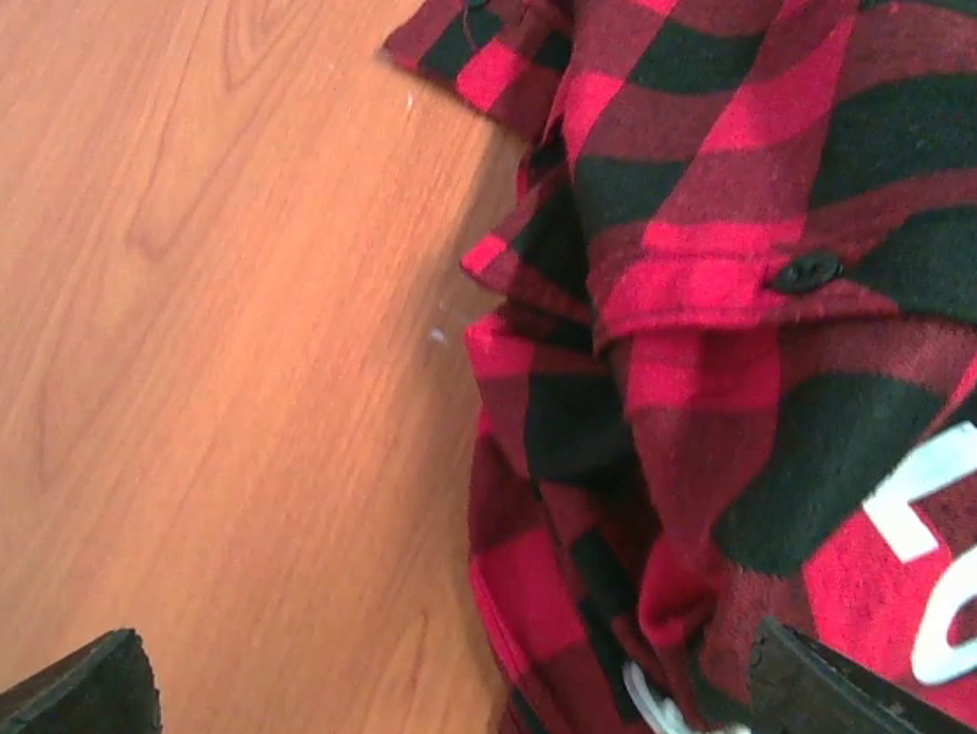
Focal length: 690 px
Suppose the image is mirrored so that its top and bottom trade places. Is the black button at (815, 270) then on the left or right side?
right
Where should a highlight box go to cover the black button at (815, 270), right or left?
right
